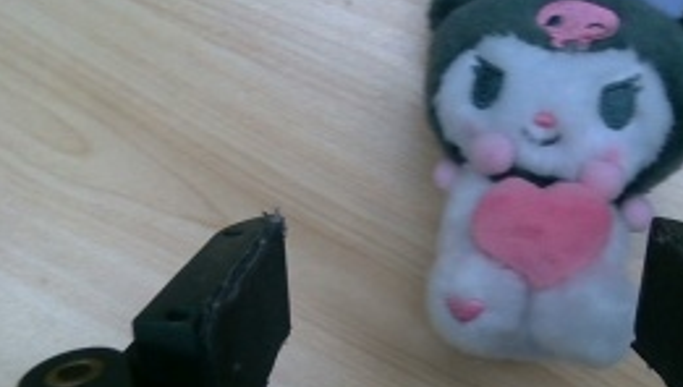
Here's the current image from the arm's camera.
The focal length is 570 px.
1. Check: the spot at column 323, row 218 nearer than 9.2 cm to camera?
no
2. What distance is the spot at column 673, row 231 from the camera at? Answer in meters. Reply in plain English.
In this image, the depth of the spot at column 673, row 231 is roughly 0.083 m.
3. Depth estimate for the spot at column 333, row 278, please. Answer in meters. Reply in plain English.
Seen from the camera, the spot at column 333, row 278 lies at a depth of 0.172 m.
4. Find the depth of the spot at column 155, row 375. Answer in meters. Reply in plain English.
In camera coordinates, the spot at column 155, row 375 has a depth of 0.069 m.
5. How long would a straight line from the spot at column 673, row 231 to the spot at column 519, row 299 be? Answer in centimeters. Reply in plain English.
The spot at column 673, row 231 and the spot at column 519, row 299 sit about 4.4 cm from each other.
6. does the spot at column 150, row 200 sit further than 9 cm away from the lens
yes
